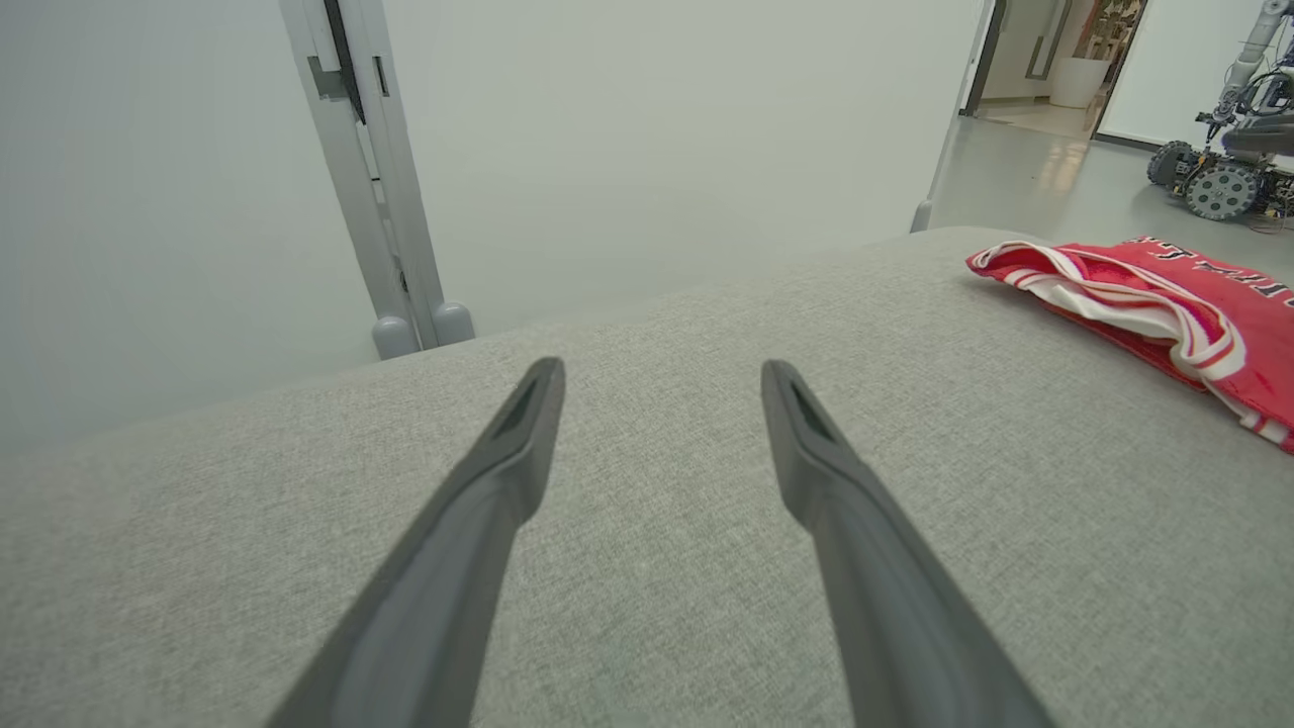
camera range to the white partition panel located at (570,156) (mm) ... 589
